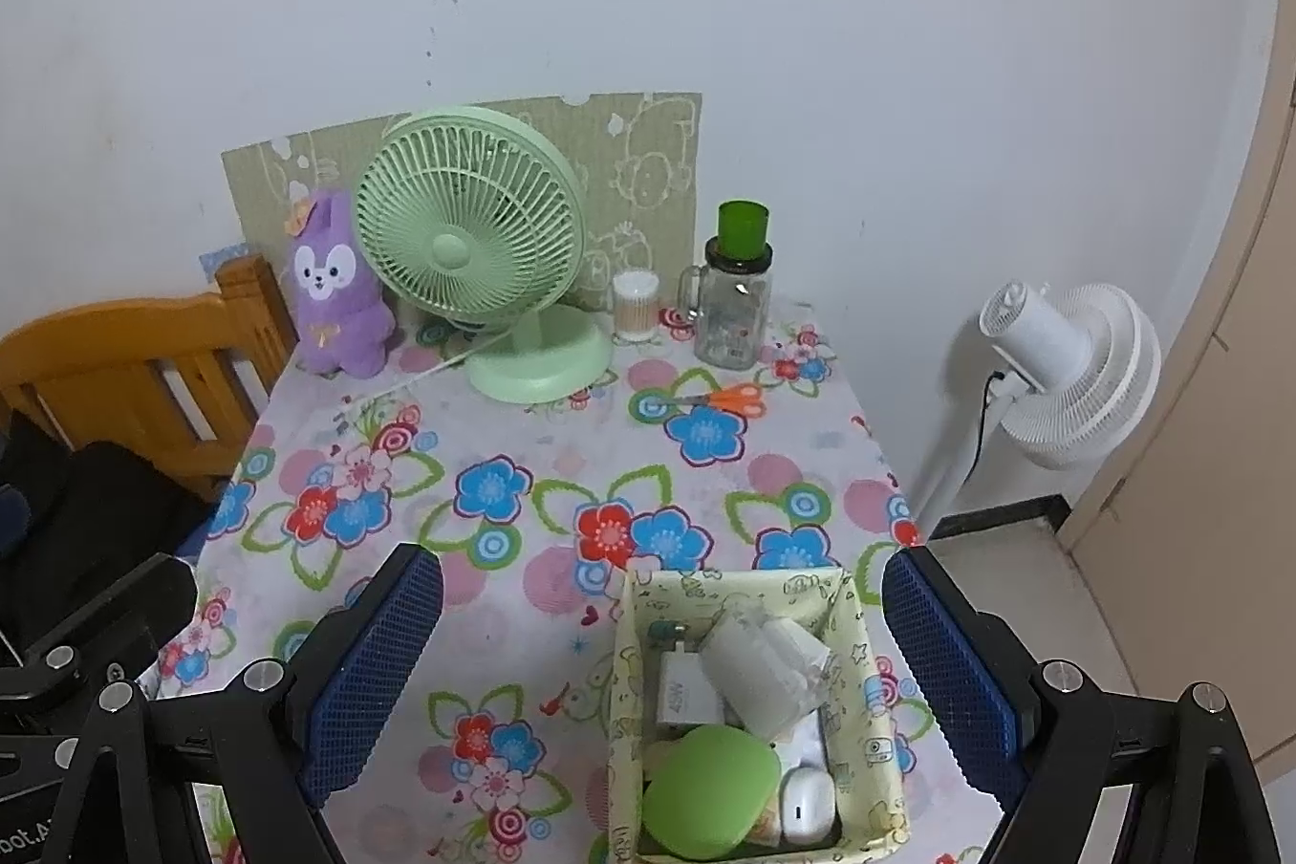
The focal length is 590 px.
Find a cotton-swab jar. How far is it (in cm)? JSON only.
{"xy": [634, 304], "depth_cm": 68.2}
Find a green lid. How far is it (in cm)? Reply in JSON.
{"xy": [742, 230], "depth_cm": 57.5}
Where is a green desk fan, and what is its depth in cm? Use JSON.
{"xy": [473, 234], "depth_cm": 44.9}
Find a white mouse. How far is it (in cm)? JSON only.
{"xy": [807, 801], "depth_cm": 29.1}
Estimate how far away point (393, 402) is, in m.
0.630
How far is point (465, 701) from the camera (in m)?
0.383
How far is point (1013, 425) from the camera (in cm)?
75.3
